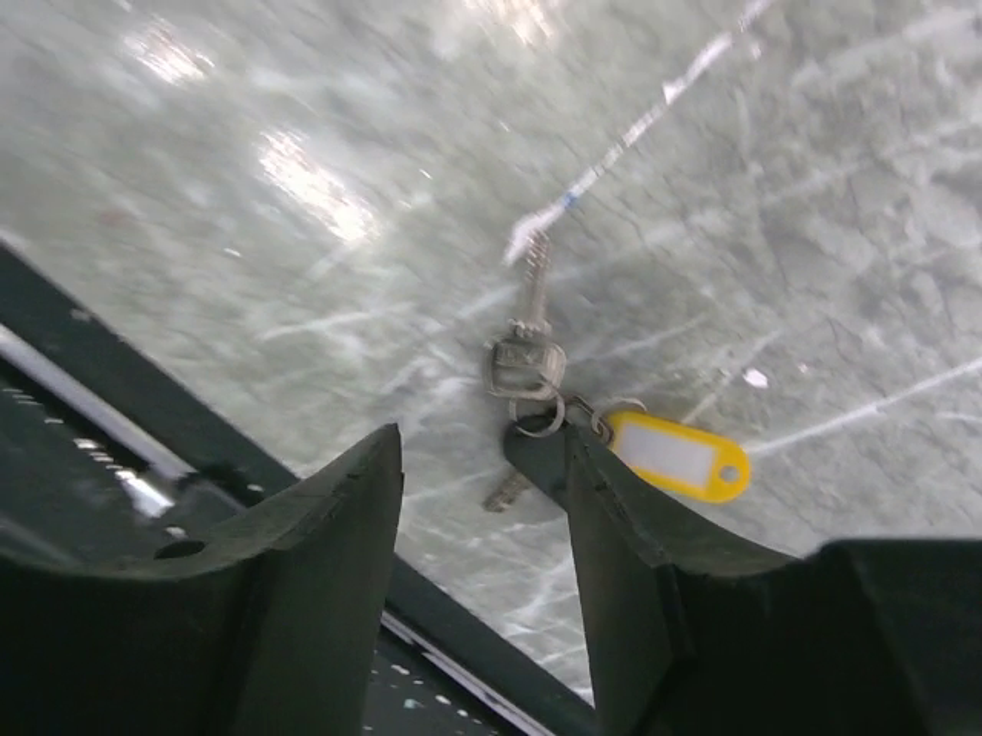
Query: If the camera were centred on the silver-bladed key at 527,364 and should pan to centre the yellow tag at 686,460, which pan direction would be an error, right or left?
Result: left
Query: If the silver-bladed key at 527,364 is to end up where the yellow tag at 686,460 is now, must it go right or left in the camera view?
Result: right
